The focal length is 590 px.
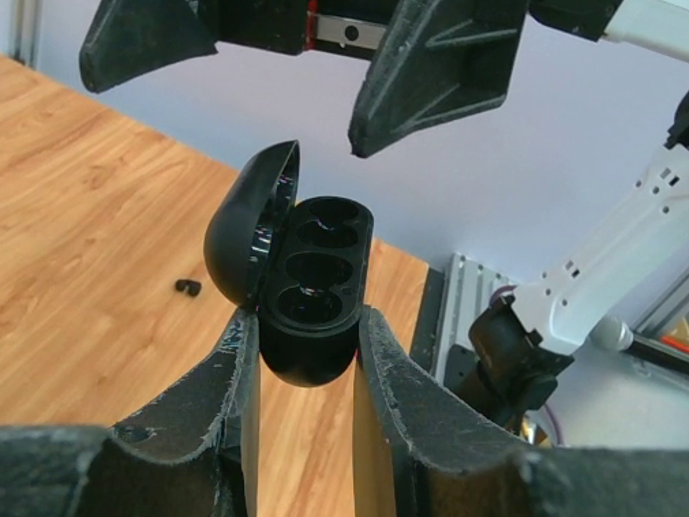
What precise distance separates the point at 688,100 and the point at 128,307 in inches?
20.34

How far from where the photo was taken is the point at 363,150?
150 millimetres

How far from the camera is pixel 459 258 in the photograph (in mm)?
890

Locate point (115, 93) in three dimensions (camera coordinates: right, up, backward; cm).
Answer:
(-35.1, 25.2, -87.9)

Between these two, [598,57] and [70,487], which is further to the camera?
[598,57]

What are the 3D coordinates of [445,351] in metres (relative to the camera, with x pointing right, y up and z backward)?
(0.119, -0.110, -0.711)

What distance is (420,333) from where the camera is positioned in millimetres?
737

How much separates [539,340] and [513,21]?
39.4 cm

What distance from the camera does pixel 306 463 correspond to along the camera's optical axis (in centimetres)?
52.0

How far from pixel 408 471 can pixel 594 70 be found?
765 mm

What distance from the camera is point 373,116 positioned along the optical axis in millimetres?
148

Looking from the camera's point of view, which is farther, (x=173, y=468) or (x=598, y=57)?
(x=598, y=57)

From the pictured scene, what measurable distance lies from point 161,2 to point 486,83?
0.115 metres

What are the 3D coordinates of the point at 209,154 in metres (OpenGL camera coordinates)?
(-0.208, 0.159, -0.895)

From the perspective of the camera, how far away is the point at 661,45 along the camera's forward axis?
0.344 meters

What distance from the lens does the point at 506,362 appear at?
21.65 inches

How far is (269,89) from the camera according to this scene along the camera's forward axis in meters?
0.825

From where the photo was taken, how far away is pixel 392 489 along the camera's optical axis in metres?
0.075

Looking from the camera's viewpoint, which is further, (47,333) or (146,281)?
(146,281)

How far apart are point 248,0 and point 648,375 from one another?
810mm

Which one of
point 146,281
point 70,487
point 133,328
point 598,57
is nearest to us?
point 70,487

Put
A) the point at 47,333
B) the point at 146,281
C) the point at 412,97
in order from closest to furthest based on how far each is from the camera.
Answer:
the point at 412,97 < the point at 47,333 < the point at 146,281

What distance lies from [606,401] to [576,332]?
0.285m
